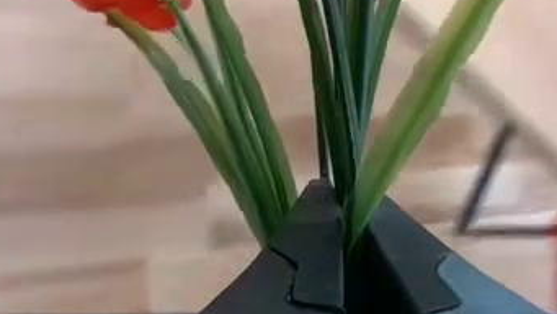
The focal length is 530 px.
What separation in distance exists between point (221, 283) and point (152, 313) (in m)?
0.05

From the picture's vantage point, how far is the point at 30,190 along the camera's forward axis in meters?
0.32

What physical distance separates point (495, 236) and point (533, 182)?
0.218 feet

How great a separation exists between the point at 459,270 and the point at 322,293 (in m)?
0.02

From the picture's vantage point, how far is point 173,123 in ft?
1.16

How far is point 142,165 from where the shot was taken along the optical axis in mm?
343

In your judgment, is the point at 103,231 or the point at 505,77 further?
the point at 103,231

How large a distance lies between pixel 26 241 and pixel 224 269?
12.1 cm

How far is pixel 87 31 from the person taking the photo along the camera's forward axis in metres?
0.34

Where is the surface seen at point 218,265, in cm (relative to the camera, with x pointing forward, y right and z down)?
(35.6, -3.9, 7.1)

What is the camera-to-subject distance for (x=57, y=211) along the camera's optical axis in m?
0.32

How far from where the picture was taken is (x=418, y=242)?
0.08 metres

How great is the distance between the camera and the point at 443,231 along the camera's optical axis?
1.398 feet

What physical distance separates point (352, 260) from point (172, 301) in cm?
27.7

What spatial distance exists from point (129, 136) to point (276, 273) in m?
0.29

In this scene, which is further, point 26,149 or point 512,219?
point 512,219

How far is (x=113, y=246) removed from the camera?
0.33 metres

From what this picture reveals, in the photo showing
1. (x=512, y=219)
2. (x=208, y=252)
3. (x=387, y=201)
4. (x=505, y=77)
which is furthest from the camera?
(x=512, y=219)

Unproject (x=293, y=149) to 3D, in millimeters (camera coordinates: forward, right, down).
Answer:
(382, 11, -6)

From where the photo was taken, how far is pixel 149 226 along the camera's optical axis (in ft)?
1.12

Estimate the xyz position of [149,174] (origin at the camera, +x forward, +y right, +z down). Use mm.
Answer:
(344, -82, 11)

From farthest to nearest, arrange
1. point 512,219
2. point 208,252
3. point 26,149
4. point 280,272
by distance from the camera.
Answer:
point 512,219 → point 208,252 → point 26,149 → point 280,272

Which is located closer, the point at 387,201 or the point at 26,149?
the point at 387,201
